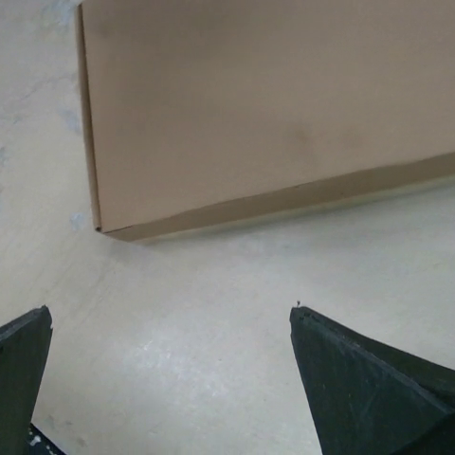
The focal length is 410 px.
The box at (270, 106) on the left side of the tool?

no

If we only count the gripper's forward direction, how far is the box from the fingertips?

140 mm

